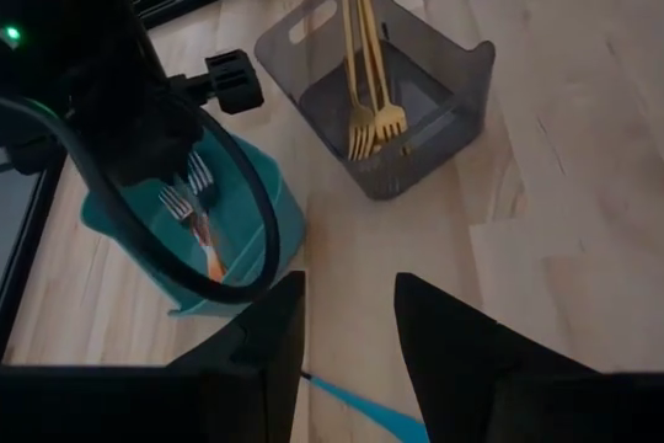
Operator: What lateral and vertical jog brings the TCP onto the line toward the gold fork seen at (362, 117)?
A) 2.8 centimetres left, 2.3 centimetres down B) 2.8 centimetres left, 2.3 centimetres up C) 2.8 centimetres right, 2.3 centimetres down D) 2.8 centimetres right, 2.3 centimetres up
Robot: D
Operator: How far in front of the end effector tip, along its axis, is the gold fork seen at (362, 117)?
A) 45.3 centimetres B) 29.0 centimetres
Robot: B
